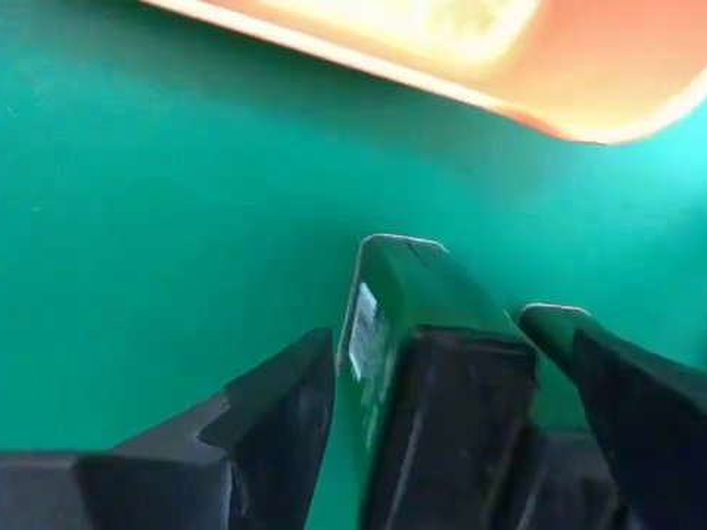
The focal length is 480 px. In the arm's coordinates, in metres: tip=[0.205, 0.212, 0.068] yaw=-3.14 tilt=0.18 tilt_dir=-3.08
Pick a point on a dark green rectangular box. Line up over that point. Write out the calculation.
Dark green rectangular box: at (416, 354)
Spot straight below the gripper: (461, 348)
Error right in the image ≈ -0.012 m
Error up in the image ≈ 0.005 m
Image right, in the arm's axes = (cos(yaw), sin(yaw)) = (cos(-3.14), sin(-3.14)) = (-1.000, -0.002)
Image up, in the arm's axes = (-sin(yaw), cos(yaw)) = (0.002, -1.000)
Move = error right × image right + error up × image up = -0.012 × (-1.000, -0.002) + 0.005 × (0.002, -1.000) = (0.012, -0.005) m
New position = tip + move = (0.205, 0.212) + (0.012, -0.005) = (0.217, 0.207) m
Length of the move = √(0.012² + (-0.005)²) = 0.013 m
Lined up before moving (within 0.02 m)? 0.013 < 0.02, so yes
